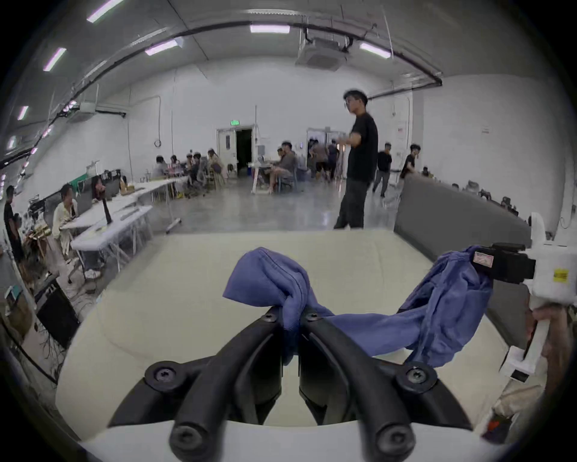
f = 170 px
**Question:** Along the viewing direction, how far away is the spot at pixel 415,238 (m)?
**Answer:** Approximately 1.04 meters

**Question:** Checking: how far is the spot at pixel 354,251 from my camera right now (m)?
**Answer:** Approximately 1.01 meters

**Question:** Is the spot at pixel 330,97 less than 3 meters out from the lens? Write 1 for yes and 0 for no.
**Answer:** 0

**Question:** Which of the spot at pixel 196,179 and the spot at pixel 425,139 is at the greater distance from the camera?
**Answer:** The spot at pixel 425,139

